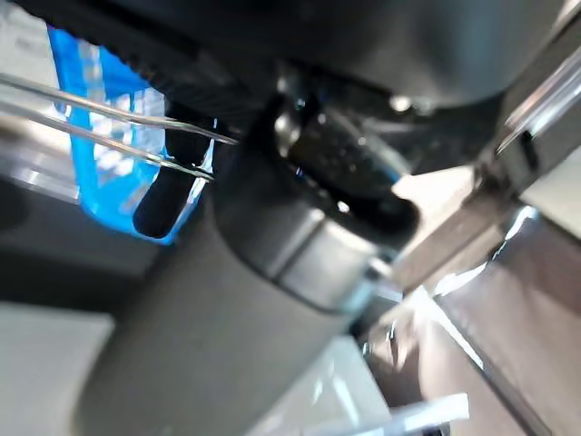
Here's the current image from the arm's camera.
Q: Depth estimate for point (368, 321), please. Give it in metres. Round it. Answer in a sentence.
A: The distance between the camera and point (368, 321) comes out to 1.08 m.
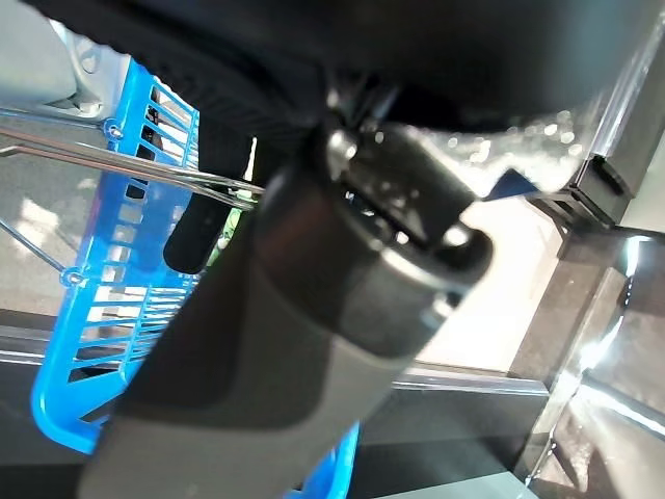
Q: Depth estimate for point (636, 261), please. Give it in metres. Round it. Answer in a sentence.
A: The distance between the camera and point (636, 261) comes out to 1.01 m.
